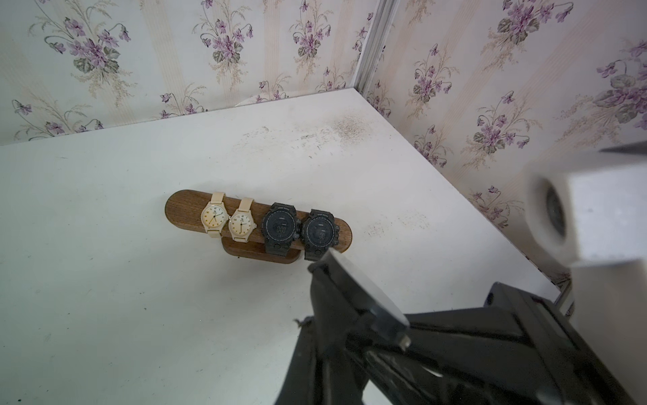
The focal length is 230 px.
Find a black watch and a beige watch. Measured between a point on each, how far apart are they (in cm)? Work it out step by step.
Black watch: pixel (320, 231), depth ~ 30.7 cm
Beige watch: pixel (241, 221), depth ~ 29.8 cm
Difference in the image plane ~ 10.4 cm
Depth difference = 30.7 - 29.8 = 0.9 cm
Straight-line distance = sqrt(difference in the image plane**2 + depth difference**2) = sqrt(10.4**2 + 0.9**2) = 10.4 cm
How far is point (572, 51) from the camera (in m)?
0.401
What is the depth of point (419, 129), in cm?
68.4
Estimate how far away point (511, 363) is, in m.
0.087
